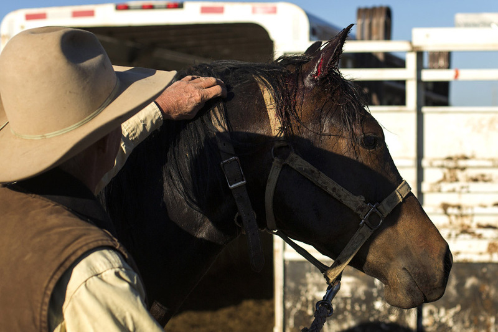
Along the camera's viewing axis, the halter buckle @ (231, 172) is 1.53 m out.
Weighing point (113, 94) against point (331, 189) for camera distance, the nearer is point (113, 94).
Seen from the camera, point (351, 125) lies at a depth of 1.56 m.
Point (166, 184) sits 1.55 m from the camera.
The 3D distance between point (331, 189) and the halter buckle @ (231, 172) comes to 0.21 m.
